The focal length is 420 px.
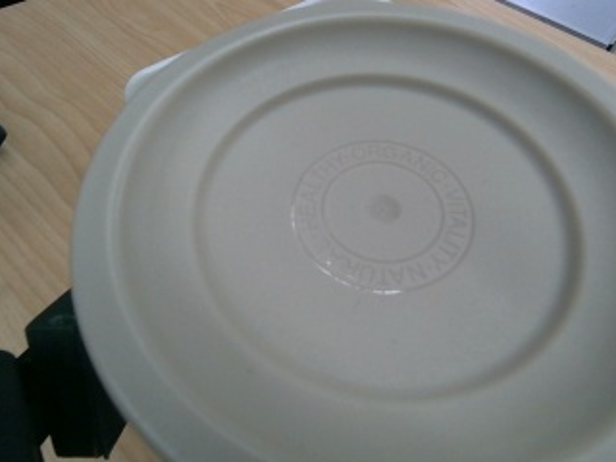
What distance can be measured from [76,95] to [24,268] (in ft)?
0.45

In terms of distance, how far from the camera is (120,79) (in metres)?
0.30

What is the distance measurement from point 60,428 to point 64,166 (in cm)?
22.6

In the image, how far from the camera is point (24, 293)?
0.664 ft

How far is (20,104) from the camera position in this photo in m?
0.28

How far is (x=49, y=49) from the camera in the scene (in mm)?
317

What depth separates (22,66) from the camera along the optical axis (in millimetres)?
305

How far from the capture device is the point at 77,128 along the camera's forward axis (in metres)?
0.27

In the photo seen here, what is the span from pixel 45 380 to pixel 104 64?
12.08 inches

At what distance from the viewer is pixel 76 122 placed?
0.27 meters

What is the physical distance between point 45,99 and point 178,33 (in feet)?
0.37

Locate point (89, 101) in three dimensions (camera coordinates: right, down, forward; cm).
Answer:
(-14.7, -8.8, 28.4)

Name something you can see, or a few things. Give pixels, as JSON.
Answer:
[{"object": "round white lid", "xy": [382, 222]}]

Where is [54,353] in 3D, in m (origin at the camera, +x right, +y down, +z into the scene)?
(-0.037, 0.018, 0.061)

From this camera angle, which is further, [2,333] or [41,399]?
[2,333]

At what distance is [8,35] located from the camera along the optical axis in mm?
327
